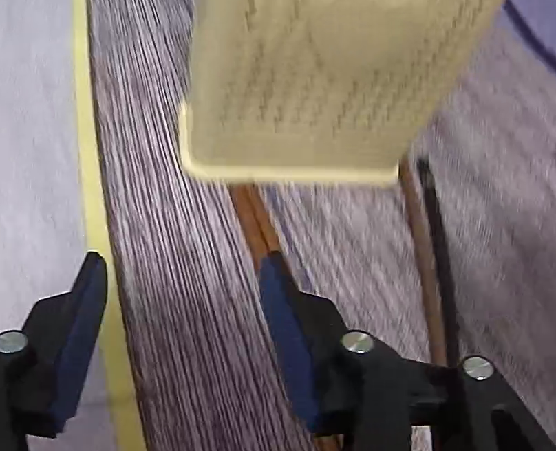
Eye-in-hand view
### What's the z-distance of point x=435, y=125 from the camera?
Approximately 30.6 cm.

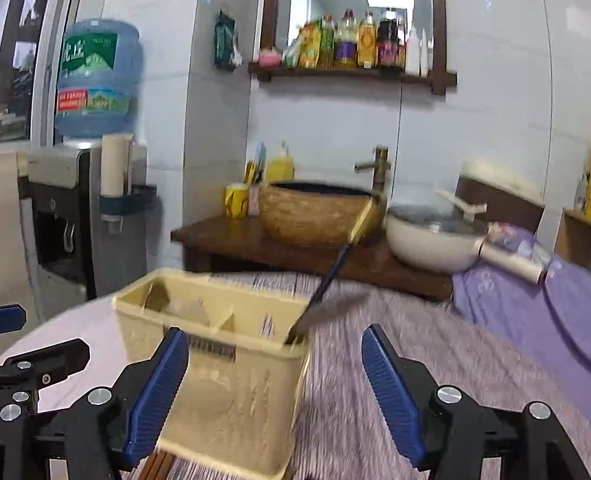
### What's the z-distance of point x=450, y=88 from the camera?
Approximately 100.1 cm.

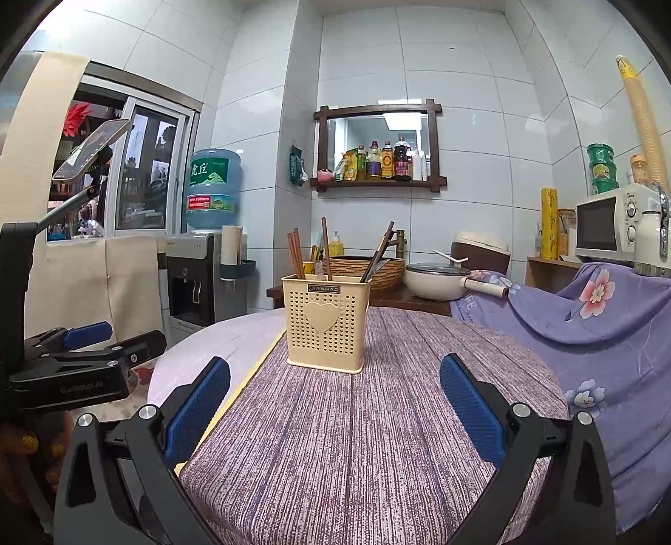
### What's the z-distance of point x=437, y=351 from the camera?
Approximately 49.3 cm.

